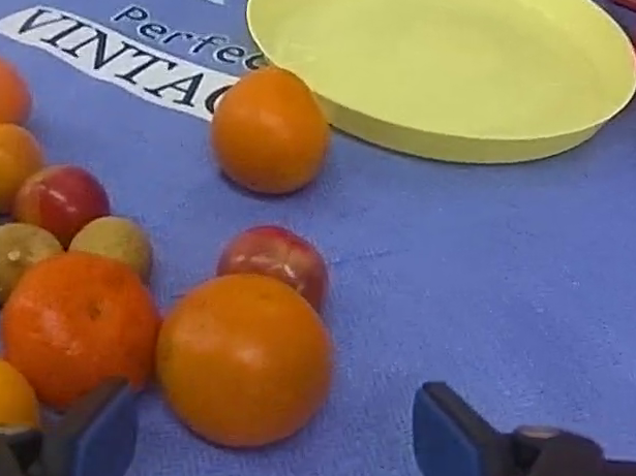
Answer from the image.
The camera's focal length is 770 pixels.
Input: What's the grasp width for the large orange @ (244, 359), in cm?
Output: Approximately 4.3 centimeters
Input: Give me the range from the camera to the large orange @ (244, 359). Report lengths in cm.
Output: Approximately 17.7 centimeters
